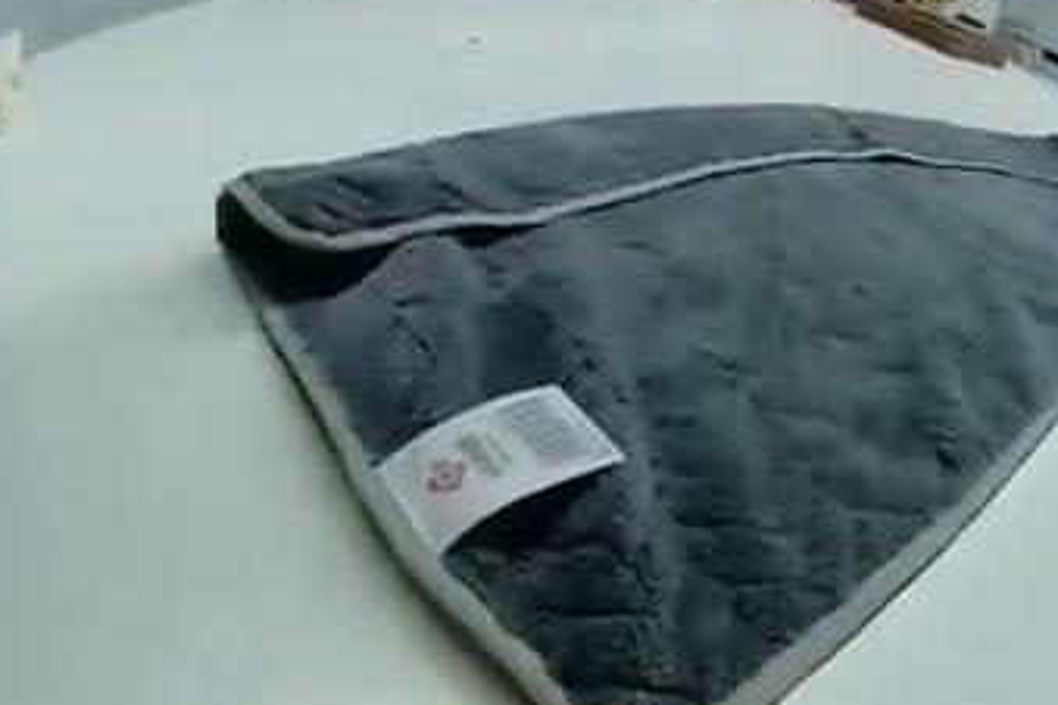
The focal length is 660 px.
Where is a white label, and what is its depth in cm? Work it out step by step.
Pixel: (500, 463)
Edge pixels: (402, 510), (585, 415)
Size in the image = sqrt((585 - 402)^2 + (510 - 415)^2) = 206 px
Actual size ≈ 5.1 cm
Depth = focal length * actual size / size in the image = 660 * 5.1 / 206 = 16.3 cm
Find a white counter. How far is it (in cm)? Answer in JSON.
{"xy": [63, 547], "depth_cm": 13.9}
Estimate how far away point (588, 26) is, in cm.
55.6
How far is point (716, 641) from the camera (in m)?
0.14
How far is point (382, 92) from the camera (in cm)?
37.3
